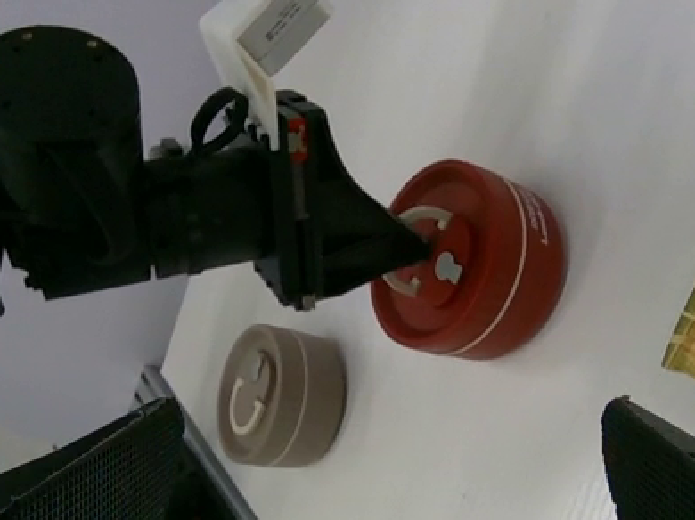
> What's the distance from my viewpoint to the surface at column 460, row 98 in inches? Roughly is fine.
21 in.
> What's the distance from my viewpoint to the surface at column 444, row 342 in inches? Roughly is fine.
15 in.
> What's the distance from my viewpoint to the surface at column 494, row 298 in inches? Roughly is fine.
15 in.
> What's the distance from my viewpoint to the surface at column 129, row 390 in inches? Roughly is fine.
40 in.
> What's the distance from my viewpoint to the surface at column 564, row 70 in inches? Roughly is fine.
18 in.
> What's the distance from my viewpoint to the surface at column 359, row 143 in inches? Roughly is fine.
25 in.
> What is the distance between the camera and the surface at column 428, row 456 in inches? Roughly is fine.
18 in.
